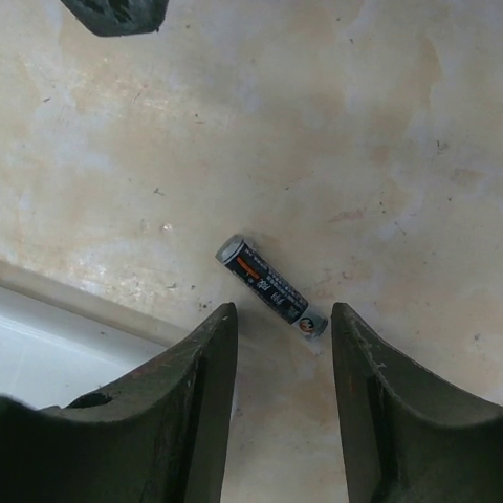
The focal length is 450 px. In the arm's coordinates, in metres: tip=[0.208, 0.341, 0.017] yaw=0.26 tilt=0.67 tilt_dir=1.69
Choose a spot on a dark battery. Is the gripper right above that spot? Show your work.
Dark battery: pixel (271, 286)
Where the gripper would land: (284, 317)
Gap right in the picture: about -0.004 m
Gap up in the picture: about 0.011 m
Picture right, in the arm's axes = (cos(yaw), sin(yaw)) = (cos(0.26), sin(0.26)) = (0.966, 0.257)
Picture up, in the arm's axes = (-sin(yaw), cos(yaw)) = (-0.257, 0.966)
Move = gap right * picture right + gap up * picture up = -0.004 * (0.966, 0.257) + 0.011 * (-0.257, 0.966) = (-0.007, 0.010) m
New position = tip + move = (0.208, 0.341) + (-0.007, 0.010) = (0.201, 0.351) m
Length of the move = sqrt((-0.007)^2 + 0.010^2) = 0.012 m
Lined up (within 0.02 m)? 0.012 < 0.02, so yes
